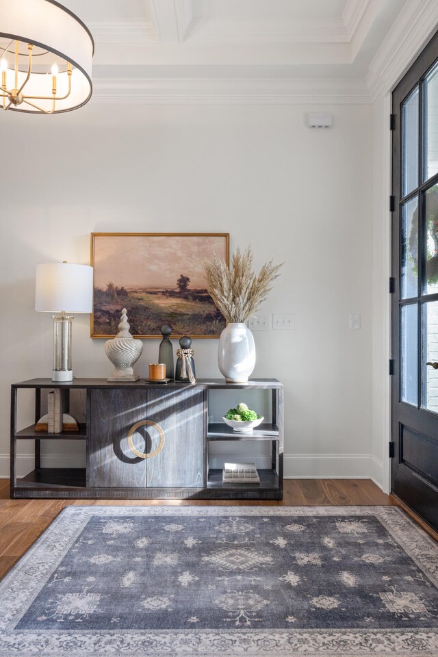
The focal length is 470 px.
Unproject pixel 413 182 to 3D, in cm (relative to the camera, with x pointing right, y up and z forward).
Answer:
(112, 84, 272)

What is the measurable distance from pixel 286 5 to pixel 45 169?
1.89m

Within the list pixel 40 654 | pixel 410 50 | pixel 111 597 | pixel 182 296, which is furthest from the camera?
pixel 182 296

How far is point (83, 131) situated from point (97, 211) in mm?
581

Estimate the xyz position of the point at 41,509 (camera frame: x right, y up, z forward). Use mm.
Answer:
(-1019, -1039, 2713)

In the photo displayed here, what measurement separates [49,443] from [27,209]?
5.43 ft

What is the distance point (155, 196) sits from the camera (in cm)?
333

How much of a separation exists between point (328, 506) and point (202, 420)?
0.88m

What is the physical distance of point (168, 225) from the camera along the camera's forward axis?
131 inches

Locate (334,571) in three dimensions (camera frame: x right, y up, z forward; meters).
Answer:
(0.48, -1.02, 1.99)

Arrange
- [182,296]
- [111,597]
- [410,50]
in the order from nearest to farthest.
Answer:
[111,597]
[410,50]
[182,296]

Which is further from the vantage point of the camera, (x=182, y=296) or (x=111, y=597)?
(x=182, y=296)

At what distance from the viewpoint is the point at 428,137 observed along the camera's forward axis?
2.51 meters

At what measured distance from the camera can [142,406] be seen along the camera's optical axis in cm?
286

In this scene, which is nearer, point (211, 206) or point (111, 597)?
point (111, 597)

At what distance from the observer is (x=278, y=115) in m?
3.35

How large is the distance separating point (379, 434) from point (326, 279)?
1110mm

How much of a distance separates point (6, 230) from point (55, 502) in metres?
1.86

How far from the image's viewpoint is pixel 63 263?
3.06 m

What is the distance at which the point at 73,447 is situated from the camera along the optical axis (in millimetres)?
3328

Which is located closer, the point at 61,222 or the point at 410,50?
the point at 410,50

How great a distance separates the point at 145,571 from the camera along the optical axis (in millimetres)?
1979

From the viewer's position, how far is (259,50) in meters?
3.10
